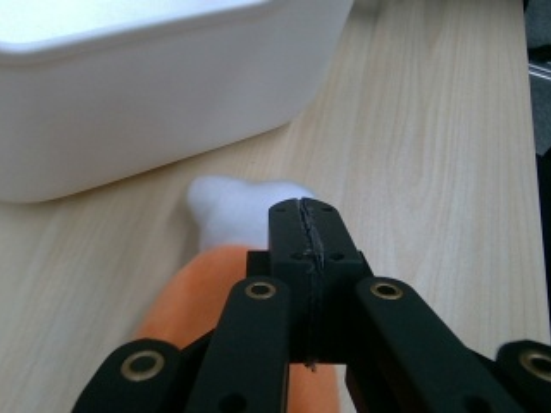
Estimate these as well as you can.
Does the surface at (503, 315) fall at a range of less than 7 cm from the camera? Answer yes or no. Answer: no
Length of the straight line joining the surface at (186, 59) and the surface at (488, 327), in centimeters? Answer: 16.9 cm
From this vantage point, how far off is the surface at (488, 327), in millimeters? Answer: 169 mm
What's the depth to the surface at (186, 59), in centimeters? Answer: 12.1 cm
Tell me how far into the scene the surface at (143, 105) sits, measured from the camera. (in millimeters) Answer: 130 mm
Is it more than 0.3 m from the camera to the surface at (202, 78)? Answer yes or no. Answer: no
